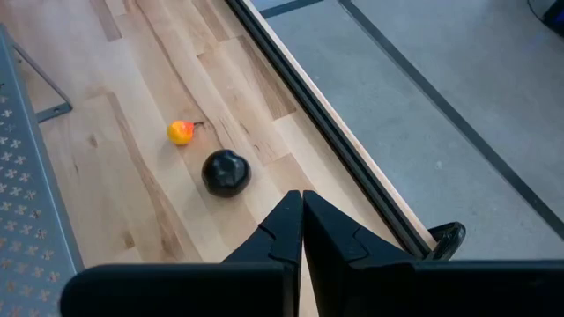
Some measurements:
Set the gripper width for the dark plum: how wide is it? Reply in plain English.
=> A gripper closing on the dark plum needs an opening of about 56 mm.
